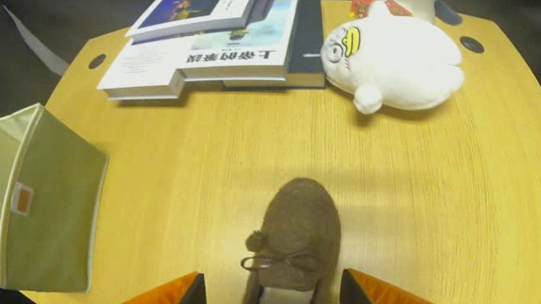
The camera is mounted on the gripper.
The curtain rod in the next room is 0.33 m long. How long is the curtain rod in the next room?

0.33 m

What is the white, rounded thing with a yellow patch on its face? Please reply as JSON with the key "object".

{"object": "plush toy"}

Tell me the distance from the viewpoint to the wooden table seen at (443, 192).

291 mm

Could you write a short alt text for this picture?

A light wooden table holds a few everyday belongings, seen from just above a gripper.

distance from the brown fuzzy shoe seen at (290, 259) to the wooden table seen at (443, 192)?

213 mm

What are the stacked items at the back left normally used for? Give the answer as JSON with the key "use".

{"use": "reading"}

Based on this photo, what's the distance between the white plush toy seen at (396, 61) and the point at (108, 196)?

462 mm

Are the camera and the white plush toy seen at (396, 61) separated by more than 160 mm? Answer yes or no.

yes

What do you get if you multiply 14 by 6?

Multiplying 14 by 6 gives 84.

